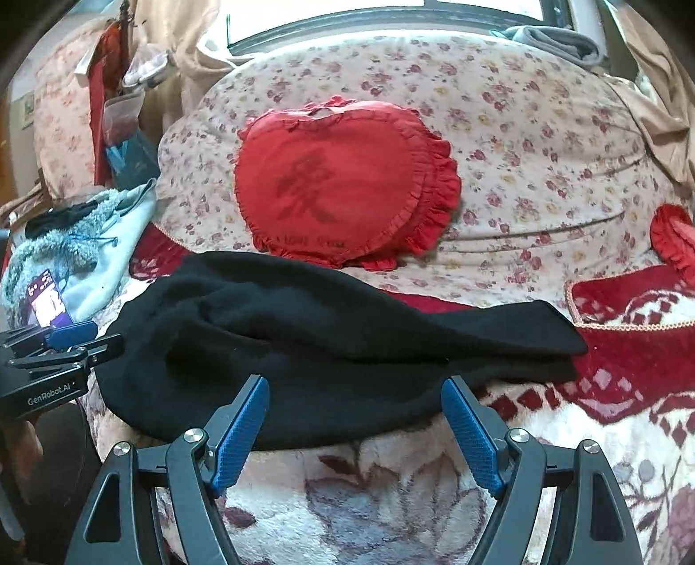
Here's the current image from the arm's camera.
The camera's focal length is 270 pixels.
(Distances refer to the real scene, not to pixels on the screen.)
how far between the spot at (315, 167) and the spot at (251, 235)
27 centimeters

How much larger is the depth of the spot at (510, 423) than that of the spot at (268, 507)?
3 centimeters

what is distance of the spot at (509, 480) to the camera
5 centimeters

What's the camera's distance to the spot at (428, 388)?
19 centimeters

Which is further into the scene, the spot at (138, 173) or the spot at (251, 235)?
the spot at (138, 173)

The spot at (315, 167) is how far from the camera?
42 centimeters

